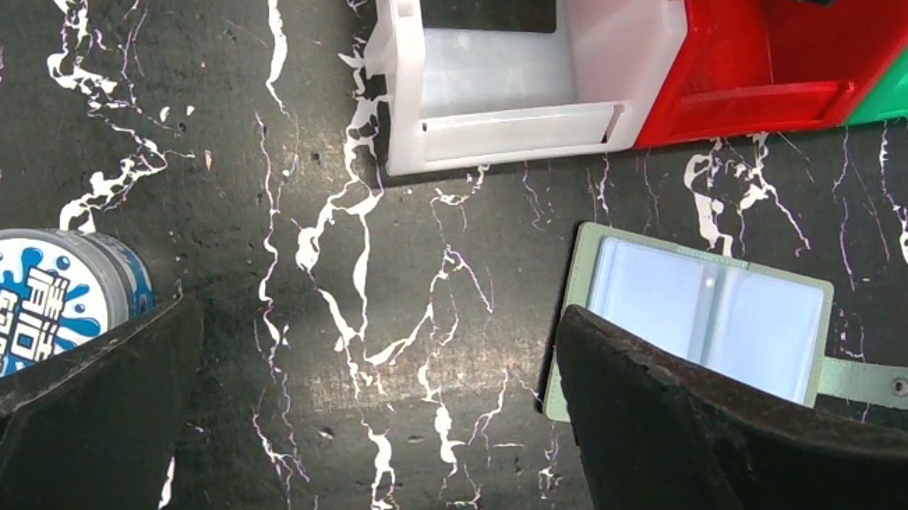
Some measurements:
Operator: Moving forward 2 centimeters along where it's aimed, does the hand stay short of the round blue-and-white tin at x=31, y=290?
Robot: yes
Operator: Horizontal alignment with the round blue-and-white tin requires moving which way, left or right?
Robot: left
